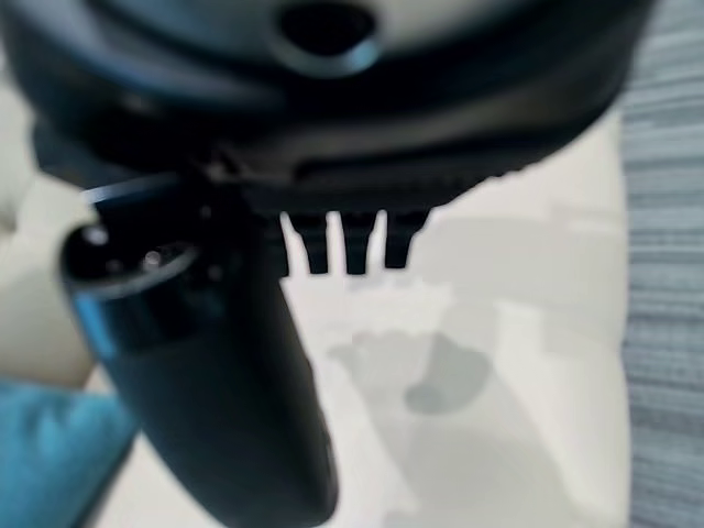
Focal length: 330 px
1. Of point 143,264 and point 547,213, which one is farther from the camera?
Point 547,213
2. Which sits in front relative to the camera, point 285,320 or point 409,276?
Point 285,320
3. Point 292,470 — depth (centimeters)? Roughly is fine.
8 centimeters
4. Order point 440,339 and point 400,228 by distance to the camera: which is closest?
Point 400,228
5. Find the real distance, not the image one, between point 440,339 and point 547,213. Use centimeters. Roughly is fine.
13 centimeters
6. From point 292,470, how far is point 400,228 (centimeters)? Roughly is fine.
8 centimeters
